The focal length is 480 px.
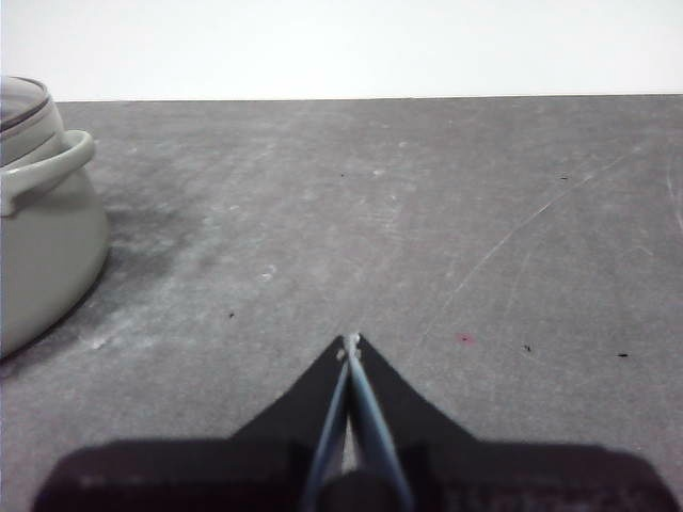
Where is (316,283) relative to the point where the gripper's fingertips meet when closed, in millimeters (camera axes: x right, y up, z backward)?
(-25, 4, -227)

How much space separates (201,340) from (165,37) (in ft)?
2.06

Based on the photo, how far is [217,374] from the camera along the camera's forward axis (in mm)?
291

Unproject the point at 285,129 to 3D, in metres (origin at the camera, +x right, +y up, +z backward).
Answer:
(-0.088, 0.171, -0.657)

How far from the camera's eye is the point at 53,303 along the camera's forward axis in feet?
1.02

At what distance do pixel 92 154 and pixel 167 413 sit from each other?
16.1 centimetres

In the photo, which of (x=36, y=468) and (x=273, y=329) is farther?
(x=273, y=329)

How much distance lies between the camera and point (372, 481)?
3.40 inches

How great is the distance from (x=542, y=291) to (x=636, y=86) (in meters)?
0.50

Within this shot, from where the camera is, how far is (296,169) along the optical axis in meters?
0.54

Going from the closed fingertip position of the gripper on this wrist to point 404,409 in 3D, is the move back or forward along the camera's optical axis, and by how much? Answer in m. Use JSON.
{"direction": "back", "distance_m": 0.045}

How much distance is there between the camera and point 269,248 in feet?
1.34

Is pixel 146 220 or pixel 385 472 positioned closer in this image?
pixel 385 472

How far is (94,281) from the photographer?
1.172 feet

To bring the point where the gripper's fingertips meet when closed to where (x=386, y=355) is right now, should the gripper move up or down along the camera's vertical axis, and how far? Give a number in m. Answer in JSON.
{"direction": "down", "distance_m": 0.036}

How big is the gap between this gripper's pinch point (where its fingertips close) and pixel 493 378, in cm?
16.8

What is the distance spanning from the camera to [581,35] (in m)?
0.65

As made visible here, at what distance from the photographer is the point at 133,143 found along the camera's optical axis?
646mm

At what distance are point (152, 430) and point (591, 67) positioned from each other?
2.293 feet

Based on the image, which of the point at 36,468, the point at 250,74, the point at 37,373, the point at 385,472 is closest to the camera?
the point at 385,472

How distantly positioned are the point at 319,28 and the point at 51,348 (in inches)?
22.73

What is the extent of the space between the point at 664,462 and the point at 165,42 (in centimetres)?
81.9

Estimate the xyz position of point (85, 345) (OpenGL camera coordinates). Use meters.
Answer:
(-0.175, -0.060, -0.320)

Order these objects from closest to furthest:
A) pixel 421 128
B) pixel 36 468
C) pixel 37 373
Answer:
pixel 36 468 → pixel 37 373 → pixel 421 128

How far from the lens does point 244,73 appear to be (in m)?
0.77

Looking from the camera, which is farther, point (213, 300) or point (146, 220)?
point (146, 220)

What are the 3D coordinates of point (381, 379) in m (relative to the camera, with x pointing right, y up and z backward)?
(0.007, -0.026, -0.101)
